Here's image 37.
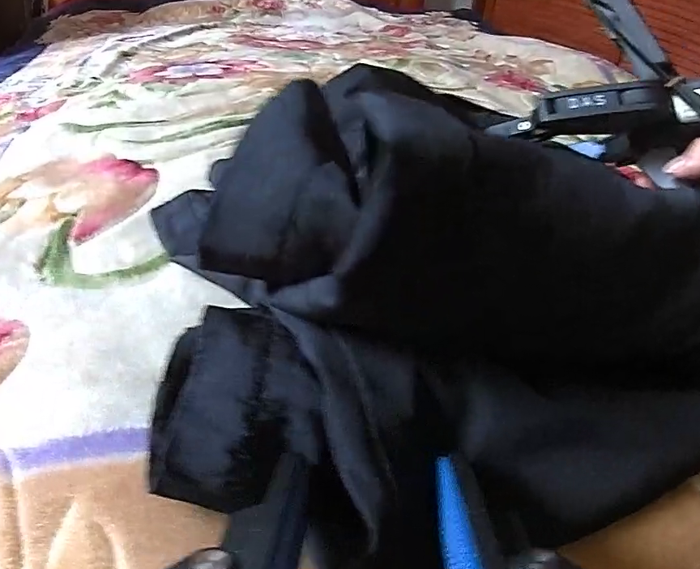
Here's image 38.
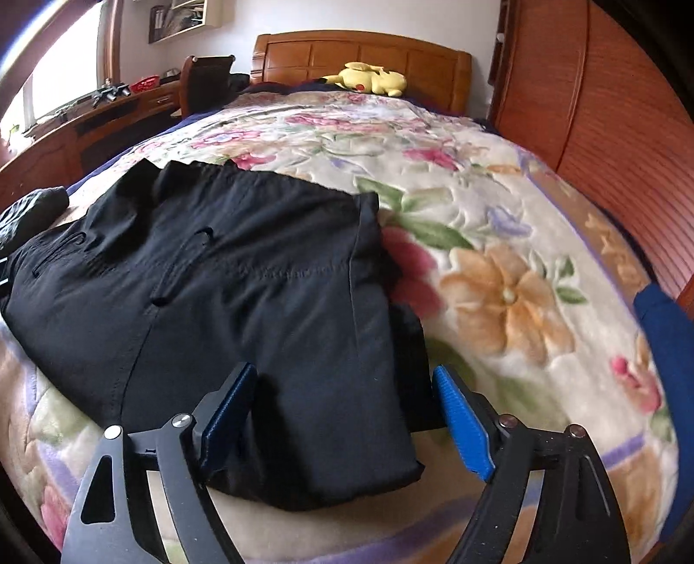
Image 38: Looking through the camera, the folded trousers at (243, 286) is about 17.8 centimeters away.
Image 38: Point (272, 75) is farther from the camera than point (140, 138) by 24.6 centimeters.
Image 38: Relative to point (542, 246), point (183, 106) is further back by 58.5 centimeters.
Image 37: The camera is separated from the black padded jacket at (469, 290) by 13.1 centimeters.
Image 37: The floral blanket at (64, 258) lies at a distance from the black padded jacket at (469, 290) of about 23.6 centimeters.
